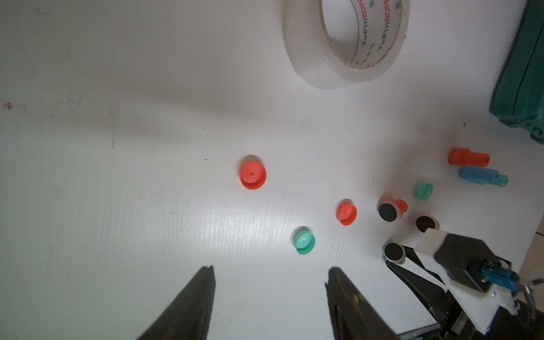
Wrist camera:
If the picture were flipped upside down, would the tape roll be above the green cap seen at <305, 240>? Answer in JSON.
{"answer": "no"}

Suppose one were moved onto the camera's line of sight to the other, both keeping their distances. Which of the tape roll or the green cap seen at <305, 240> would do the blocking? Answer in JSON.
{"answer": "the tape roll"}

